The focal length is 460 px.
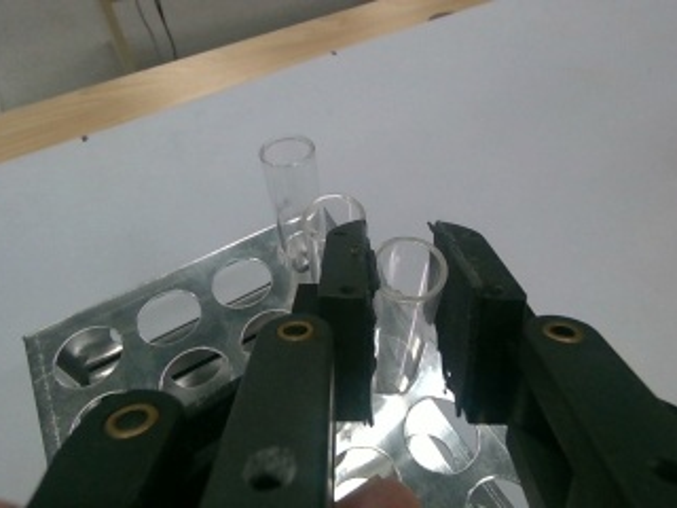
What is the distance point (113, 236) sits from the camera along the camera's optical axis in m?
0.255

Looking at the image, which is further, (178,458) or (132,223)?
(132,223)

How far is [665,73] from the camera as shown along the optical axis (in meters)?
0.348

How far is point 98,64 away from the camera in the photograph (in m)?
1.742

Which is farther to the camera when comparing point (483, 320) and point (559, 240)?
point (559, 240)

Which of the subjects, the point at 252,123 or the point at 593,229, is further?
the point at 252,123

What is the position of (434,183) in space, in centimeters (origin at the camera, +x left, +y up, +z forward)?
(-5.8, 4.3, 27.6)

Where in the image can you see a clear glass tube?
[409,303]

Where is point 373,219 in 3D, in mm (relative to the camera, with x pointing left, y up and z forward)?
(-20, 20, 257)

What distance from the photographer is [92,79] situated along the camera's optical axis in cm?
167.5

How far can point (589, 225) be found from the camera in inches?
9.88

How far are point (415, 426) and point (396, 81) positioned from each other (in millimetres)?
303

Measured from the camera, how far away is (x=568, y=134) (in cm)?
30.2

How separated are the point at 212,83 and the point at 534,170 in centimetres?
26.9

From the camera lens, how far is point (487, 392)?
0.080 meters

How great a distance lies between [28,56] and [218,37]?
760mm

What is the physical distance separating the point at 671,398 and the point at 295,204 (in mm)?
182

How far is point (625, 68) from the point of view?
13.87 inches
